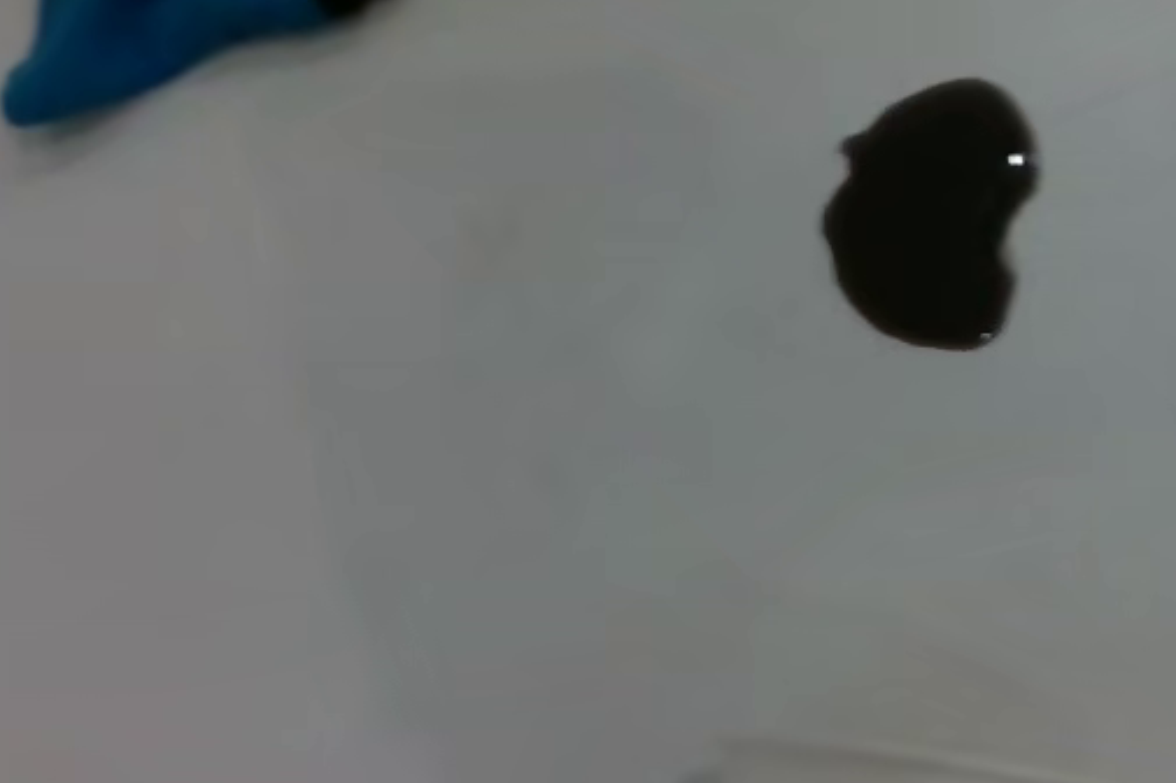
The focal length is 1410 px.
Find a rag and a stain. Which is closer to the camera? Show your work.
Rag: pixel (129, 50), depth ≈ 34.7 cm
Stain: pixel (932, 213), depth ≈ 28.3 cm
Compare the depths: 28.3 < 34.7
Answer: stain
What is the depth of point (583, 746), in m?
0.273
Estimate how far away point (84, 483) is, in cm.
32.7
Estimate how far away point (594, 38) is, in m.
0.322
